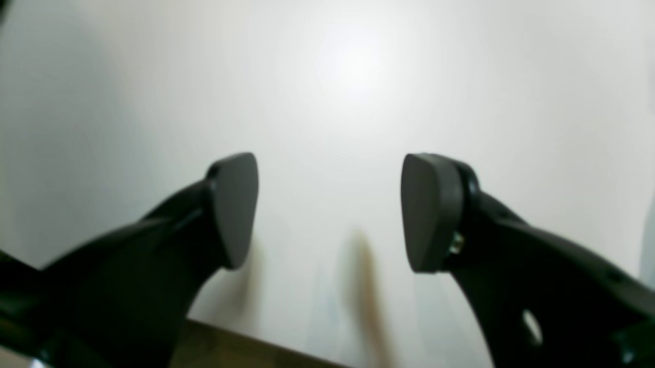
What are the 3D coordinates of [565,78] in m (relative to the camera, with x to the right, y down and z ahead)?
(0.164, -0.077, 0.194)

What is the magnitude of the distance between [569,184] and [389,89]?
5.53 inches

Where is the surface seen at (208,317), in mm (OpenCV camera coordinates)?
(-90, 95, 200)

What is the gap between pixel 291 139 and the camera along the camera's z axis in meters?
0.20

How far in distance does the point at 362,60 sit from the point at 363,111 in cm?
3.8

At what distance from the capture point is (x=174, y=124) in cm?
20.7

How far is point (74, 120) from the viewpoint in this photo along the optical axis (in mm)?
211

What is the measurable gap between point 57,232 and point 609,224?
15.74 inches

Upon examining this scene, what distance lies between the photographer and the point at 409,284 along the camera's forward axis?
0.19m

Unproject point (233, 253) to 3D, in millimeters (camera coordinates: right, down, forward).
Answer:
(-31, 21, 86)

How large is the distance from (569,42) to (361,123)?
6.23 inches

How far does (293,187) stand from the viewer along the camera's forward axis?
20.0 centimetres

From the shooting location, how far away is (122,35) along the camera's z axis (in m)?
0.21

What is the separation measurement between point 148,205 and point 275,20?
6.55 inches

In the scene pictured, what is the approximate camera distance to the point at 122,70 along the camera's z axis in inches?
8.27

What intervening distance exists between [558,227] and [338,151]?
0.16 m

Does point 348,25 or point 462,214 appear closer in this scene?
point 462,214

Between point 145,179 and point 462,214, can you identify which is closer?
point 462,214

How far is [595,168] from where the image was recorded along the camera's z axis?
0.621 ft

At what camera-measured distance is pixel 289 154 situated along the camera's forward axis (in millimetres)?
201
